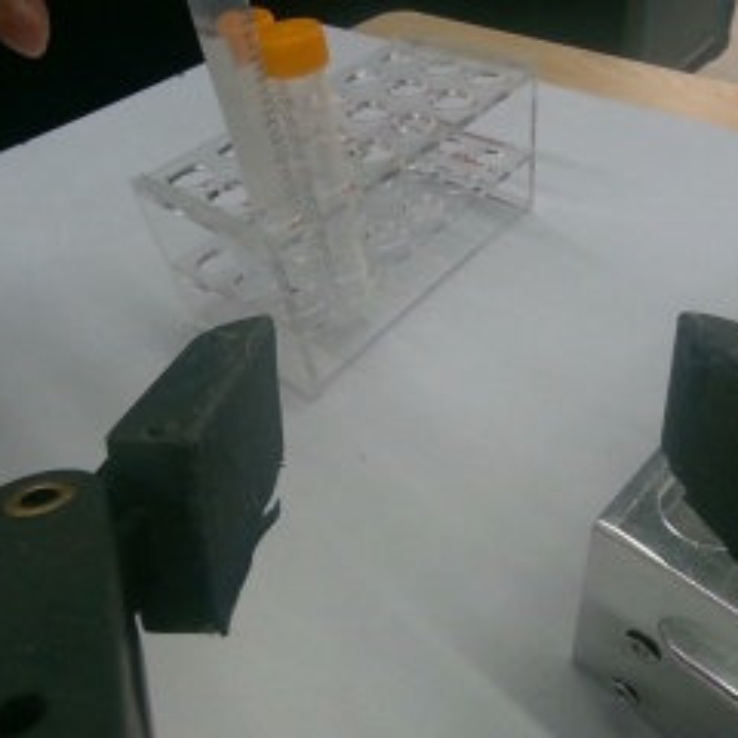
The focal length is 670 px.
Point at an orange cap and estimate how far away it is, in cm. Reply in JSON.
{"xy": [293, 44], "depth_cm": 19.6}
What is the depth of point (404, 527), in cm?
21.8
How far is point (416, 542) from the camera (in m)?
0.213
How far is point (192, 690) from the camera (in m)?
0.188
